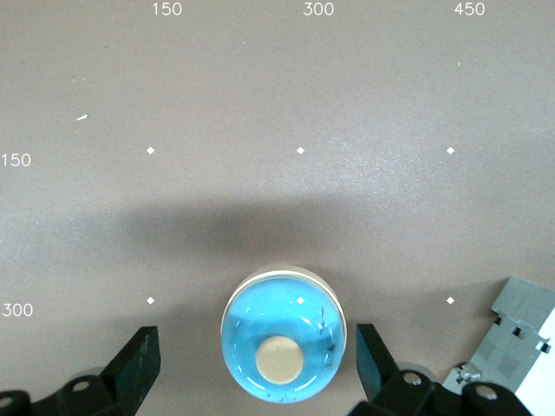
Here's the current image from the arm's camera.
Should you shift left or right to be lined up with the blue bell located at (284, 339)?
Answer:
right
